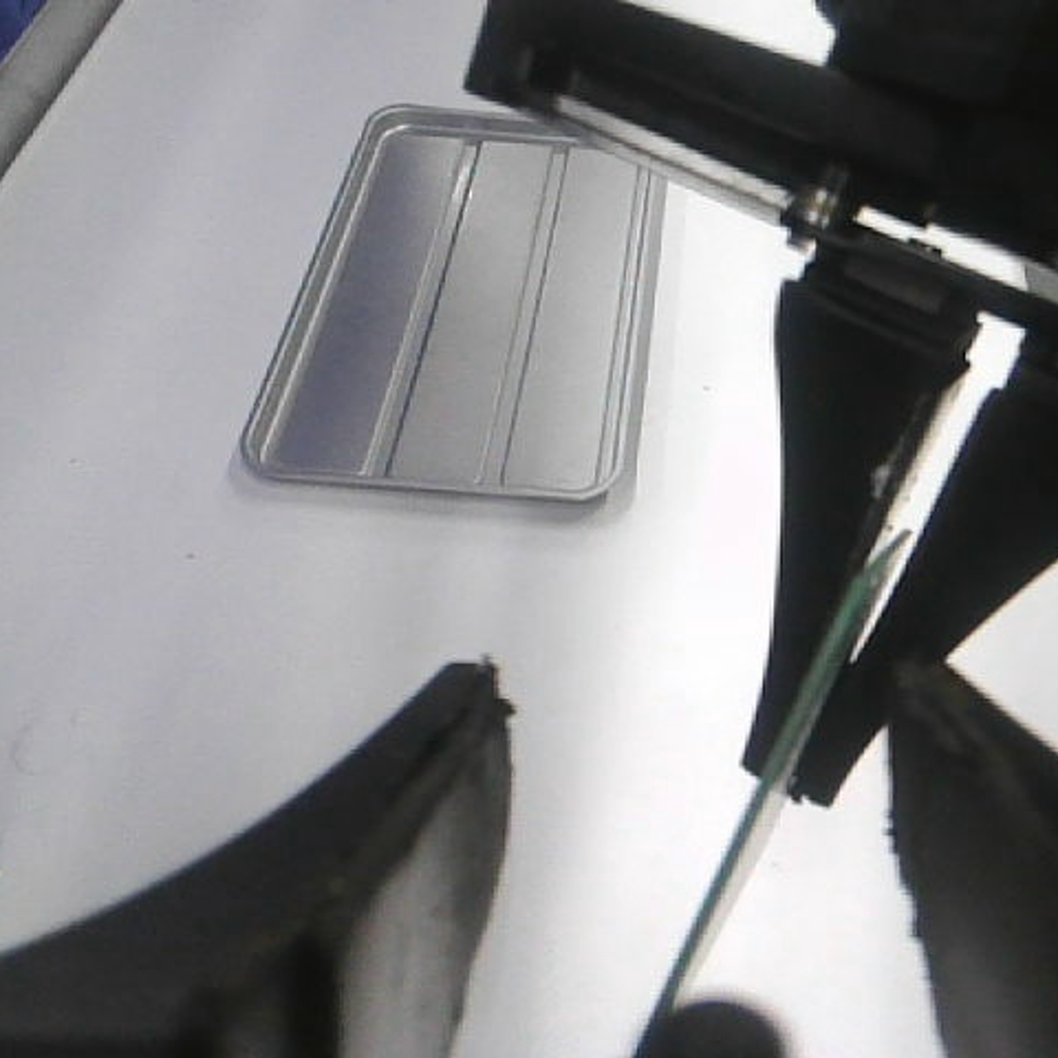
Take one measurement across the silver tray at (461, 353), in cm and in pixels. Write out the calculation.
Real span ≈ 14.9 cm
Edges: (303, 287), (646, 327)
Span in the image = √((646 - 303)² + (327 - 287)²) = 345 px
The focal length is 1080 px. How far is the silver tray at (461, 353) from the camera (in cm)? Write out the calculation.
Depth = focal length · real span / span in the image = 1080 · 14.9 / 345 = 46.6 cm
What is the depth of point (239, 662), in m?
0.370
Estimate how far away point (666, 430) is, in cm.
44.2
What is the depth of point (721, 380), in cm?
46.1
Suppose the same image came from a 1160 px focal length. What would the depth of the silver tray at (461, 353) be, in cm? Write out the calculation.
Depth = focal length · real span / span in the image = 1160 · 14.9 / 345 = 50.1 cm
